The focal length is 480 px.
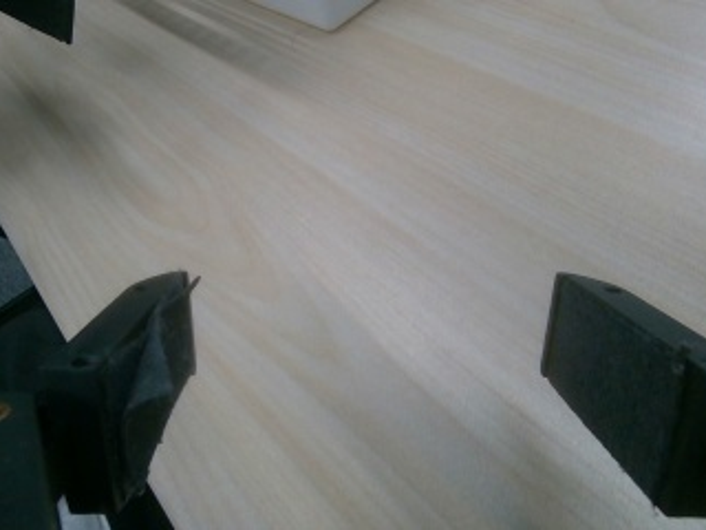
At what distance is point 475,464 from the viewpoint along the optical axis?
0.121m

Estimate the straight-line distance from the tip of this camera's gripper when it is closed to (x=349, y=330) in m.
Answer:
0.038

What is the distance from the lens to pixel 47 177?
0.218m

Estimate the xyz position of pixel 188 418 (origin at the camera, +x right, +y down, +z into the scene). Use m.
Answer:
(-0.049, 0.046, 0.141)

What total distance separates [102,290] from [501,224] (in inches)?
5.70

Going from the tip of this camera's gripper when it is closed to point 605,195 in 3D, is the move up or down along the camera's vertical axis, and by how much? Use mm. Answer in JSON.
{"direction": "up", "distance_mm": 29}

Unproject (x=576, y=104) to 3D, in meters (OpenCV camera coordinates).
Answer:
(0.083, -0.059, 0.182)

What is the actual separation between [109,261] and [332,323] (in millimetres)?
96

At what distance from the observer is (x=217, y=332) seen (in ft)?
0.510

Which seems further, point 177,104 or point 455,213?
point 177,104

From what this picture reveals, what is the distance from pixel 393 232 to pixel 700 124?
0.109 metres

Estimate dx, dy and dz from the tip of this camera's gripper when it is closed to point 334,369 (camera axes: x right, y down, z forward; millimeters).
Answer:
(-7, 24, 29)

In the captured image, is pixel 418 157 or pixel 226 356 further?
pixel 418 157

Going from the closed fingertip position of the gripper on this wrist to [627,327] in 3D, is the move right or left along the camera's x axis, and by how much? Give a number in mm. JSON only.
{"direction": "right", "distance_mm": 41}

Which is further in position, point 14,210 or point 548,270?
point 14,210

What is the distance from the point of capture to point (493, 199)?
0.542 feet

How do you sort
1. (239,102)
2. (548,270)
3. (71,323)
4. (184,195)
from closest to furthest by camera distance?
(548,270)
(71,323)
(184,195)
(239,102)

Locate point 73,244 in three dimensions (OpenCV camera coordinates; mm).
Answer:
(-115, -9, 191)

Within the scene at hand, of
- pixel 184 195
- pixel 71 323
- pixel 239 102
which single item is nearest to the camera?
pixel 71 323

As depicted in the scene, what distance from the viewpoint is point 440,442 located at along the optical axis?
0.126 metres

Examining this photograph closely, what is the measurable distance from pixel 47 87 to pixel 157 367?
26.6cm

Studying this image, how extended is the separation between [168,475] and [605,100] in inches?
7.65

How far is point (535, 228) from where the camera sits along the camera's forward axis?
156 mm

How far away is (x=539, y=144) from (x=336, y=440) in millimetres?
123

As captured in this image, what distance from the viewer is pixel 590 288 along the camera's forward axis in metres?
0.087

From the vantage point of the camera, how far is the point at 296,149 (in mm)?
197

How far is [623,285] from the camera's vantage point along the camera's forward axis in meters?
0.141
